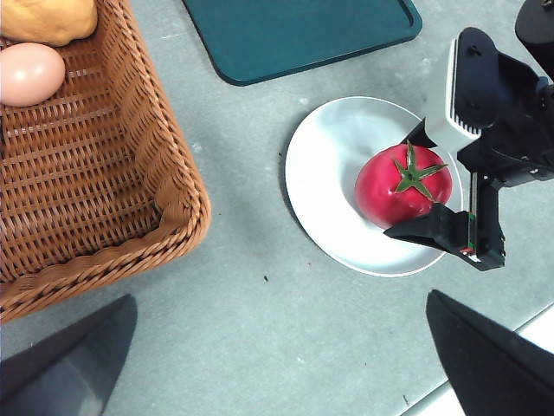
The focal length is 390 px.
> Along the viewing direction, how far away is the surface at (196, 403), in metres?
Around 0.301 meters.
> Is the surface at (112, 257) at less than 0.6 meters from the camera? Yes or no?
Yes.
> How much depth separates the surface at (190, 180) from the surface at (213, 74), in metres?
Around 0.110 meters.
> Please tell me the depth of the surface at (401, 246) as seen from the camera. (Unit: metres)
Around 0.380 meters.
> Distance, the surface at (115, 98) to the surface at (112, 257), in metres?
Around 0.155 meters.
